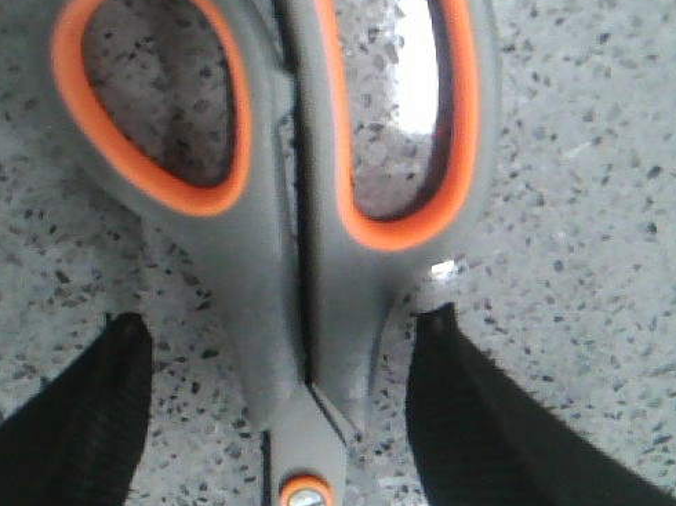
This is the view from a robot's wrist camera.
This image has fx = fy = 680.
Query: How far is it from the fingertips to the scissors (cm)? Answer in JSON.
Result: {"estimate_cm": 1.4}
